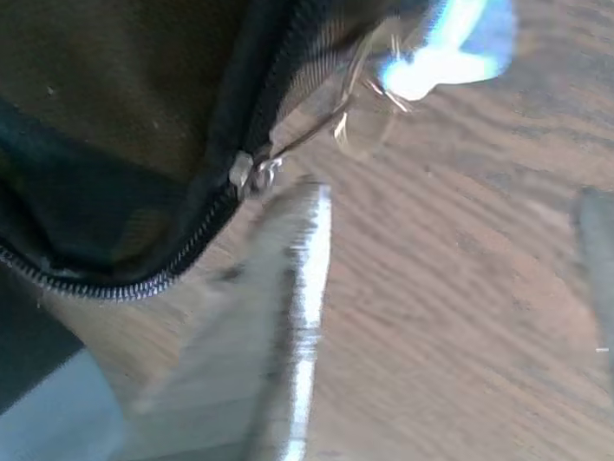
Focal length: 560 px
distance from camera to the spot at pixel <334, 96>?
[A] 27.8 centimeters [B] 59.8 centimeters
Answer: [A] 27.8 centimeters
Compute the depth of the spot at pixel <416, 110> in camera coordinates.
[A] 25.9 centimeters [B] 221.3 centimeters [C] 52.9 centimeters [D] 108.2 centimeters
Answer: [A] 25.9 centimeters
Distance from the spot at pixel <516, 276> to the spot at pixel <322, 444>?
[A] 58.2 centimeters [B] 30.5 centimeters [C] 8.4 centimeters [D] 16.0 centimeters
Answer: [B] 30.5 centimeters
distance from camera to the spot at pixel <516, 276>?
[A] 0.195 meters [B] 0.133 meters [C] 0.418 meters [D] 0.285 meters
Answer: [D] 0.285 meters
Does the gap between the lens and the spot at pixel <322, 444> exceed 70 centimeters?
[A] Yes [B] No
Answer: [B] No
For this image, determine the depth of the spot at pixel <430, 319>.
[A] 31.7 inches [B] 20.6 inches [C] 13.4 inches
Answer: [C] 13.4 inches
